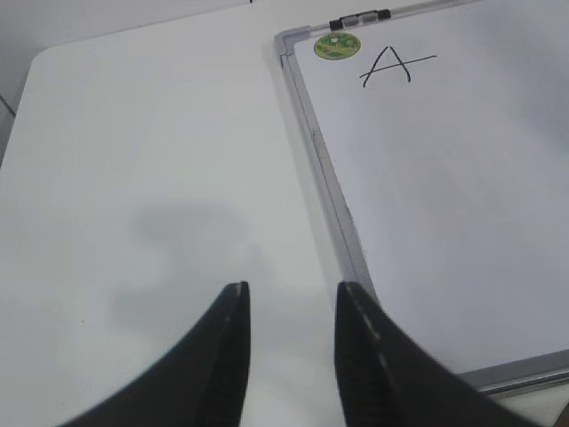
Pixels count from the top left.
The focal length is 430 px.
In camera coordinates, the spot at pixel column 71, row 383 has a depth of 0.333 metres.
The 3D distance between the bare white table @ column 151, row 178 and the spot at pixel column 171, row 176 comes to 0.021 metres.
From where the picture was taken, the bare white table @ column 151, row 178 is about 0.463 metres away.
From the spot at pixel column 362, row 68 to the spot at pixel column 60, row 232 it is 0.379 metres.
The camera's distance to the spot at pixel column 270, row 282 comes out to 0.376 metres.
